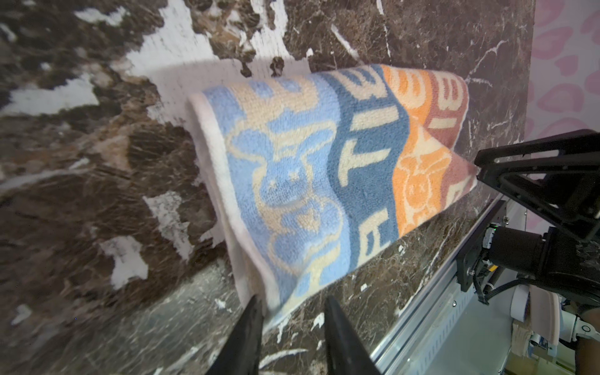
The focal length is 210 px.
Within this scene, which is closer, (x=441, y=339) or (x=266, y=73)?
(x=266, y=73)

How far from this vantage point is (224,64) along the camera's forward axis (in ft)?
0.365

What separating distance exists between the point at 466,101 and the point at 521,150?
0.066 meters

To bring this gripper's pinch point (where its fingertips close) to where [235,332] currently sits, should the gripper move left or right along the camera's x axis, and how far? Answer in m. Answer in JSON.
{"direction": "left", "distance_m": 0.018}

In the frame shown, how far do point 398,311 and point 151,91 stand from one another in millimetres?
304

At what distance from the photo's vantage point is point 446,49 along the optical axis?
0.762ft

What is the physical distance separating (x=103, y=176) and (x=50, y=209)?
21 mm

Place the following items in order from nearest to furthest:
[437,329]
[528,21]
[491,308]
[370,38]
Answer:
[370,38] → [437,329] → [528,21] → [491,308]

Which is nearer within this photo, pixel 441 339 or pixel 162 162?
pixel 162 162

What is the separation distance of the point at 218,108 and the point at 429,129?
0.185 meters

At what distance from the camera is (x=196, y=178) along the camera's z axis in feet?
0.362

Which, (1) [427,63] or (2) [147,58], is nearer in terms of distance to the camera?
(2) [147,58]

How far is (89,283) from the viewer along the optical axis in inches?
3.63

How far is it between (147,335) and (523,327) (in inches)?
36.00

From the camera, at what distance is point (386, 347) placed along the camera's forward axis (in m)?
0.243

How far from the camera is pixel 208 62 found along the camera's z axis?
0.351ft

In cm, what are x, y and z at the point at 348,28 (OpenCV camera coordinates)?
(4.2, -10.8, 15.3)

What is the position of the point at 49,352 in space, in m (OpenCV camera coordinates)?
(-0.101, 0.065, 0.088)

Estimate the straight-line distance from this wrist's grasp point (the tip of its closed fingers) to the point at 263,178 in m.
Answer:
0.057

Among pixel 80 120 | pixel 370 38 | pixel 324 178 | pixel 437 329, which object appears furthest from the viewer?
pixel 437 329

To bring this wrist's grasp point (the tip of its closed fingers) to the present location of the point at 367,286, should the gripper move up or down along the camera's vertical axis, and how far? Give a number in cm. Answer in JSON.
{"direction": "down", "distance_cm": 4.1}

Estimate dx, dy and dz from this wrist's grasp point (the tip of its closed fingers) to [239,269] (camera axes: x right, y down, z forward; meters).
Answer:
(-0.028, -0.008, 0.021)

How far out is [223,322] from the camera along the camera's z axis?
129 millimetres

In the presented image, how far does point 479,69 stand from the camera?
28.6cm

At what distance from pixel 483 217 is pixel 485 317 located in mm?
229

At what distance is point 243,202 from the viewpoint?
101 mm

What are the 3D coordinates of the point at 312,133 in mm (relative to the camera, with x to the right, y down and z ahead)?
(11, -26, 111)
